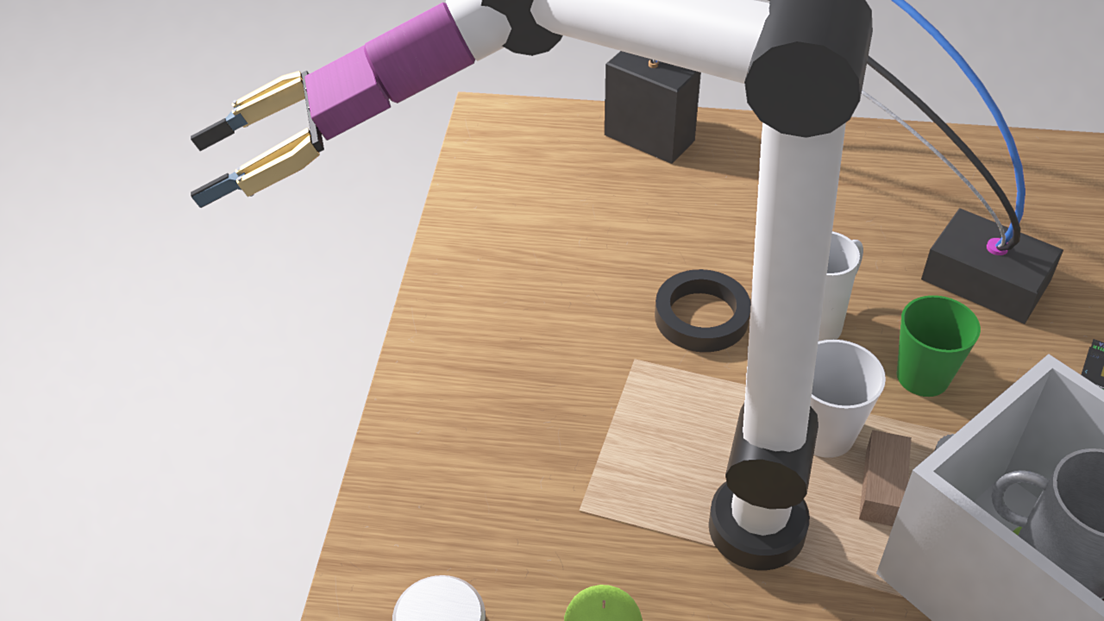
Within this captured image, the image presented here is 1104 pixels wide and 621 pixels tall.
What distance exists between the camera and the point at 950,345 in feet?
4.224

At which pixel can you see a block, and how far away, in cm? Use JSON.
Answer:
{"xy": [884, 477], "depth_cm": 117.0}

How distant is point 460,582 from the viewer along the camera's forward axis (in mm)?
1099

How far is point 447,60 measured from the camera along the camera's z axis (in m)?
0.983

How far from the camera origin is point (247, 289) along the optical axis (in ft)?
8.684

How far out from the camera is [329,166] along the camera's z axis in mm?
2933

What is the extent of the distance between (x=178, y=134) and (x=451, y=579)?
7.298ft

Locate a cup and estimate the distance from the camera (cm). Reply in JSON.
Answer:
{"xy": [843, 385], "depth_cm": 123.8}

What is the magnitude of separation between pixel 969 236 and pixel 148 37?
2630 millimetres

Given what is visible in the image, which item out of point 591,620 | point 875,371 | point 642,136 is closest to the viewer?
point 591,620

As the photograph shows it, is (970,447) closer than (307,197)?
Yes

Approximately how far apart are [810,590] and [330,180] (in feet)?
6.640

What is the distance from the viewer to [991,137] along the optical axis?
1585 mm

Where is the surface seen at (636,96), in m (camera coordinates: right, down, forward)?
(0.108, -0.275, 1.517)

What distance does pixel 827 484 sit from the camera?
1207 mm

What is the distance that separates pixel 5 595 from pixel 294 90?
4.923 ft

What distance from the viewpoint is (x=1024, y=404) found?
1.093 metres

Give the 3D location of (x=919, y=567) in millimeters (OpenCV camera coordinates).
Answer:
(334, 234, 1074)

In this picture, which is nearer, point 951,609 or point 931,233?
point 951,609
